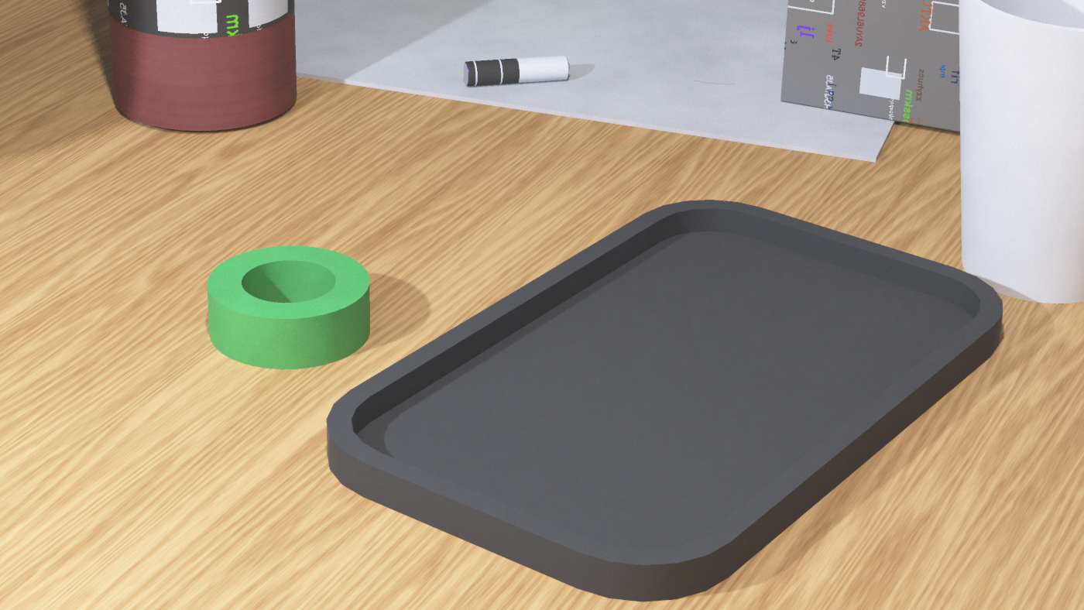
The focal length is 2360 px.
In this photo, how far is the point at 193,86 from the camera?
0.947 meters

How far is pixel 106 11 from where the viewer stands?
1.081 meters

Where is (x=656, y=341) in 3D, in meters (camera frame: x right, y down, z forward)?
(0.039, 0.013, 0.804)

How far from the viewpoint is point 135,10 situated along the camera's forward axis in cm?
94.0

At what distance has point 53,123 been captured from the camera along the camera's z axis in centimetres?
96.5

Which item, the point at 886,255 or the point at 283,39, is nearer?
the point at 886,255

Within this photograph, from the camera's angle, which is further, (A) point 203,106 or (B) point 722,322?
(A) point 203,106

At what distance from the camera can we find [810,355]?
2.617ft

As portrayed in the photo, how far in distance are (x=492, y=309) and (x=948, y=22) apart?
264 millimetres

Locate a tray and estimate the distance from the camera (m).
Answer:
[664, 396], 0.770 m

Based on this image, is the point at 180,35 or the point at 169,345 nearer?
the point at 169,345

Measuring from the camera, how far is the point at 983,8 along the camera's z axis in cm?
80.1

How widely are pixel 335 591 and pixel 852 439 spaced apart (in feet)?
0.558

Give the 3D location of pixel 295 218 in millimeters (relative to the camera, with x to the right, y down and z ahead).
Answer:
(-93, -33, 890)

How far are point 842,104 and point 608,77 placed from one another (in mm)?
103

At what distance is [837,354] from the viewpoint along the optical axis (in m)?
0.799

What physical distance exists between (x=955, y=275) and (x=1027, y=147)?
53 mm

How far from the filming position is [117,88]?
38.22 inches
